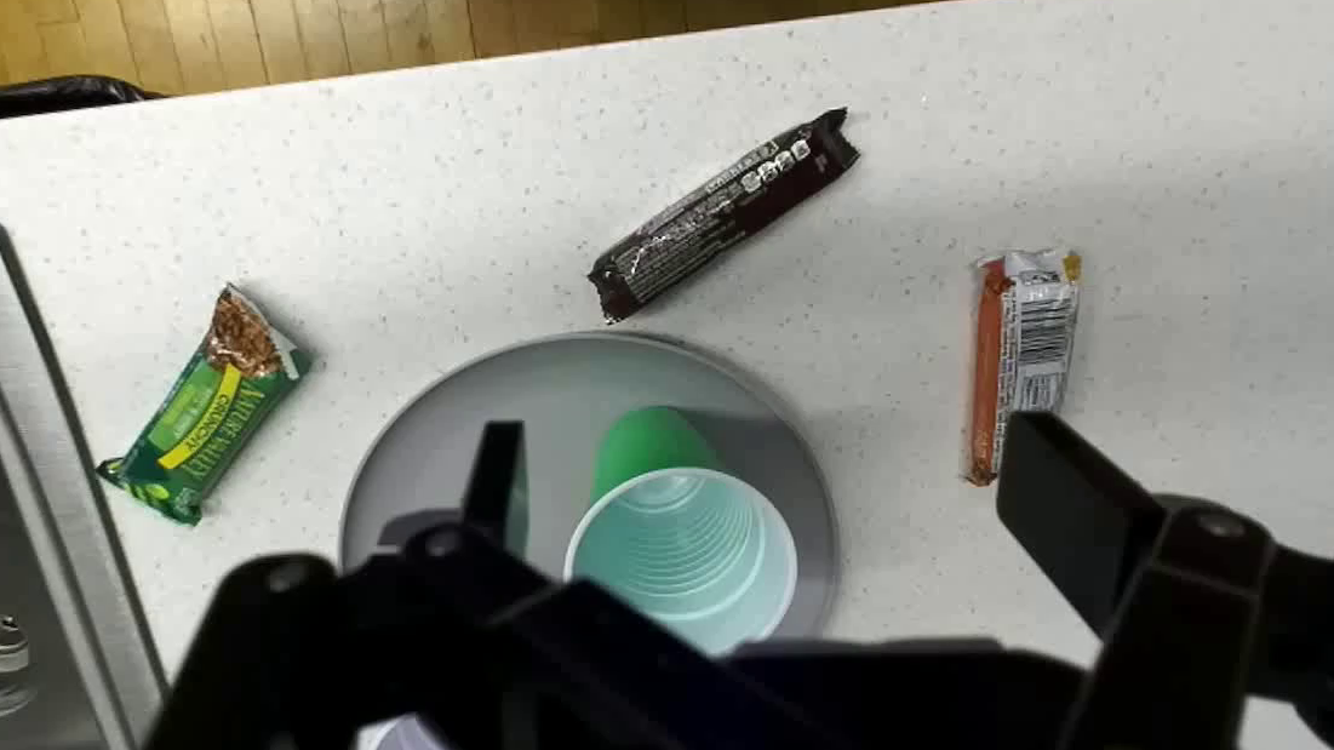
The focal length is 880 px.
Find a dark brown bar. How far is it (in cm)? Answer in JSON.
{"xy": [723, 217], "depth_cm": 40.0}
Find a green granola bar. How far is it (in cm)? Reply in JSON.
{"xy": [209, 411], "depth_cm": 43.2}
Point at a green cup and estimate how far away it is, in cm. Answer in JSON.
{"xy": [651, 453], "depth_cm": 39.0}
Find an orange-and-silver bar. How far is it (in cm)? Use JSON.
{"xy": [989, 376], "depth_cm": 43.5}
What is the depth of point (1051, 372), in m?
0.427
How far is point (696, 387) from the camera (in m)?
0.449
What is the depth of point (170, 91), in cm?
124.3
